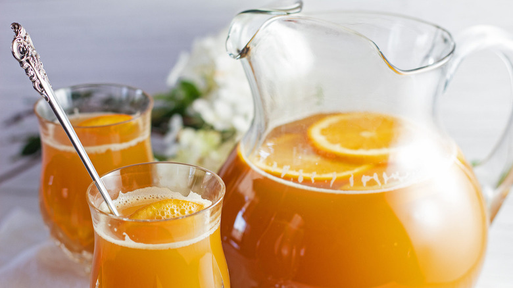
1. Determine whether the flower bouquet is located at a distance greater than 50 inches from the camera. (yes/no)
no
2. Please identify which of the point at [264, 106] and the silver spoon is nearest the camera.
the silver spoon
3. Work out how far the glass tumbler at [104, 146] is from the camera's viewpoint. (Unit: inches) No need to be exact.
roughly 21 inches
